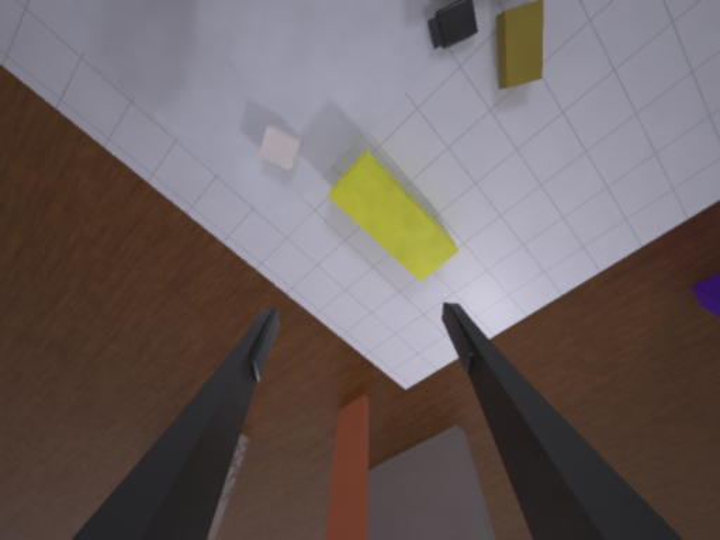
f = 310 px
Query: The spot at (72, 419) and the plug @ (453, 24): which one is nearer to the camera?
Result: The plug @ (453, 24)
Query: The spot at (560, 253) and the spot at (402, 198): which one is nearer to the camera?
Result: The spot at (402, 198)
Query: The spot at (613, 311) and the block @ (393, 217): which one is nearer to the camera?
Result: The block @ (393, 217)
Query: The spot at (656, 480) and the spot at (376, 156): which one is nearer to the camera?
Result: The spot at (376, 156)
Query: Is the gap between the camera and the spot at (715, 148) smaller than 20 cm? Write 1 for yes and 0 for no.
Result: 0
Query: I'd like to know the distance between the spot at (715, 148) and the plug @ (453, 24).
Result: 29.0 cm
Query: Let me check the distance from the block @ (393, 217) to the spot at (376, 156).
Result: 6.6 cm
